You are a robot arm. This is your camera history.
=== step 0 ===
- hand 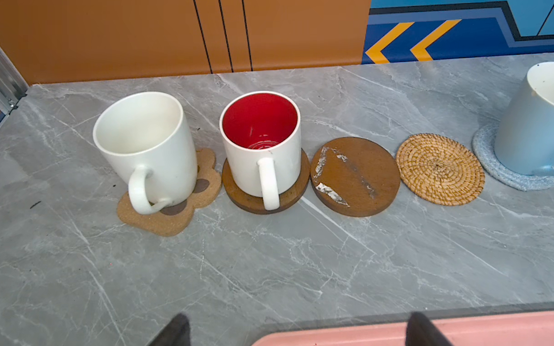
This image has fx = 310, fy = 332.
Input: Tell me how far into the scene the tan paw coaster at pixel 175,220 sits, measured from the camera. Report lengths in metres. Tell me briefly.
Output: Estimated at 0.36 m.
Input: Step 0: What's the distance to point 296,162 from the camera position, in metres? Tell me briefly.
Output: Depth: 0.34 m.
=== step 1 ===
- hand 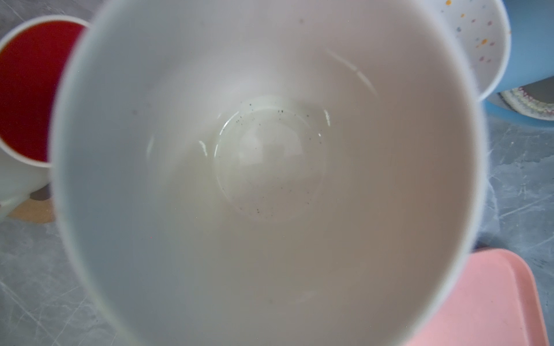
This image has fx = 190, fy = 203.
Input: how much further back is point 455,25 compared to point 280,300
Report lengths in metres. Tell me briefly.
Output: 0.06 m farther.
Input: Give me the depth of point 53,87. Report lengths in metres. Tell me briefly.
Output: 0.14 m from the camera.
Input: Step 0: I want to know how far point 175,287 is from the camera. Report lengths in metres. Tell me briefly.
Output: Around 0.32 m.
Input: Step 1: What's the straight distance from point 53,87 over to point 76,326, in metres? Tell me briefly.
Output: ~0.21 m
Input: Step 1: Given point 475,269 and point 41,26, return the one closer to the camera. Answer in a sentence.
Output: Point 41,26 is nearer the lens.
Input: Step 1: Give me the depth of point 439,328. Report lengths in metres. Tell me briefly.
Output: Looks like 0.20 m.
